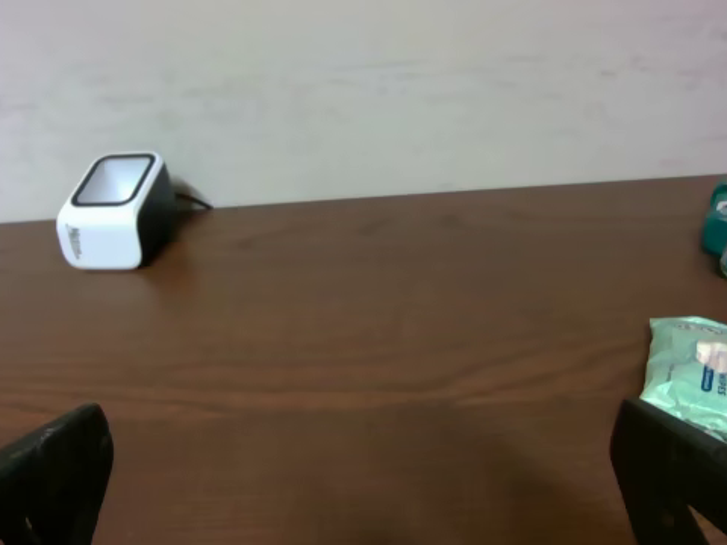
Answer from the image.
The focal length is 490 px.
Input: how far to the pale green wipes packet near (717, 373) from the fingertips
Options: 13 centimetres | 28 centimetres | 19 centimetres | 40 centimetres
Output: 28 centimetres
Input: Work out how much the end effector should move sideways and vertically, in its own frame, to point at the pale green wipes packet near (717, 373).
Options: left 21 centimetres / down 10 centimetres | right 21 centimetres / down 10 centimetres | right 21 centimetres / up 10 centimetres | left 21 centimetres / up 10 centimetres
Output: right 21 centimetres / down 10 centimetres
